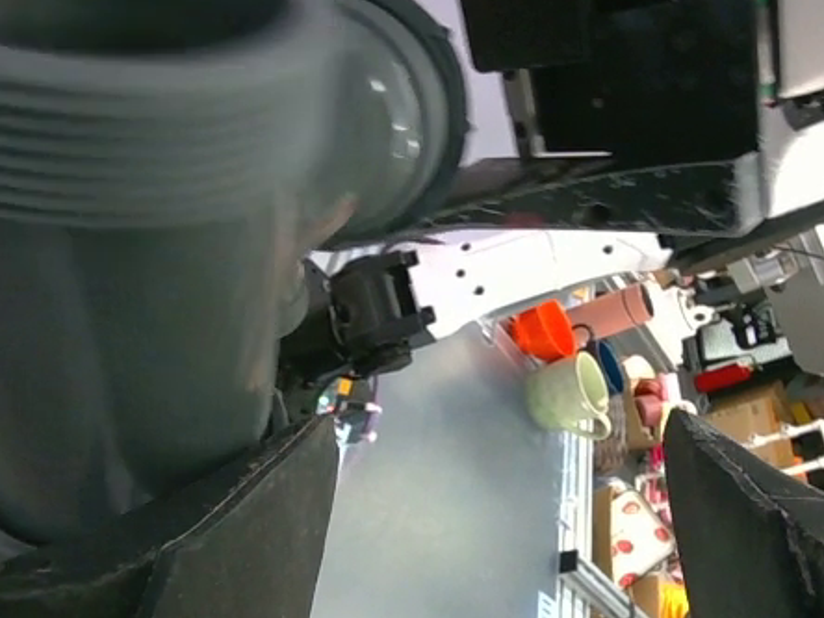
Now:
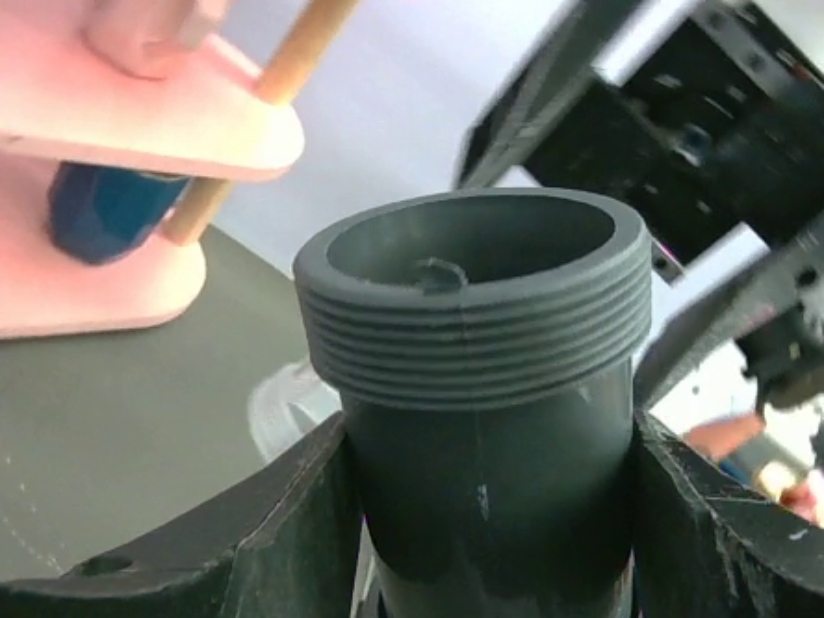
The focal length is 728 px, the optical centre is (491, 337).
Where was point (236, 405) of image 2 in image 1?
hidden
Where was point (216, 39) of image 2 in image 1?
out of view
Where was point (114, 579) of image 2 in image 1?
on the gripper
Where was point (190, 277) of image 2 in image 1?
out of view
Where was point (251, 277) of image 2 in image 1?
hidden
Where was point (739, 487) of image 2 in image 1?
on the gripper
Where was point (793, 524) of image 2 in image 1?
on the gripper
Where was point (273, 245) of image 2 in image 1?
out of view
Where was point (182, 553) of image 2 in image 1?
on the gripper
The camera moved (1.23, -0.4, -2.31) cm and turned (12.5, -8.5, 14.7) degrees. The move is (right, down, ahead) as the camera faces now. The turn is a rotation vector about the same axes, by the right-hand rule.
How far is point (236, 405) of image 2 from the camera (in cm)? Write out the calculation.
Same point in image 1: hidden, so can't triangulate
Estimated depth ≈ 62.6 cm
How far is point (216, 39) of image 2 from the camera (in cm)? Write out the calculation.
Same point in image 1: out of view, so can't triangulate
Estimated depth ≈ 59.5 cm
